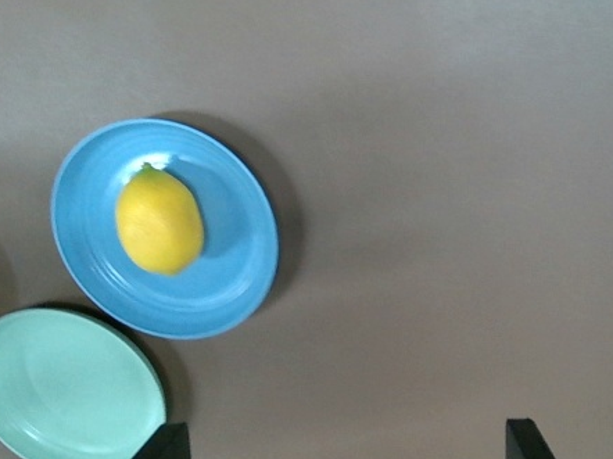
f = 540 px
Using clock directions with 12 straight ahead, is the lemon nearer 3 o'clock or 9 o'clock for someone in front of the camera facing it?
3 o'clock
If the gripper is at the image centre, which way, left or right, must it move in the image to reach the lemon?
left
